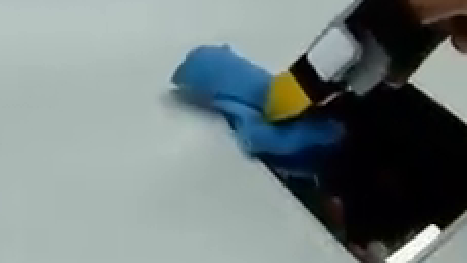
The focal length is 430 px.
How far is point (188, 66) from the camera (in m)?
0.324
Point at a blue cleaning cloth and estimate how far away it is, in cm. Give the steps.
Pixel: (211, 76)
Edge pixels: (183, 59), (319, 156)
Span in pixels = √((319 − 183)² + (156 − 59)²) = 167 px
Actual span ≈ 12.5 cm
Distance from the camera = focal length × actual span ÷ span in pixels = 430 × 12.5 ÷ 167 = 32.2 cm
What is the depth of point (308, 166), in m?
0.301
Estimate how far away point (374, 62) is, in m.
0.239
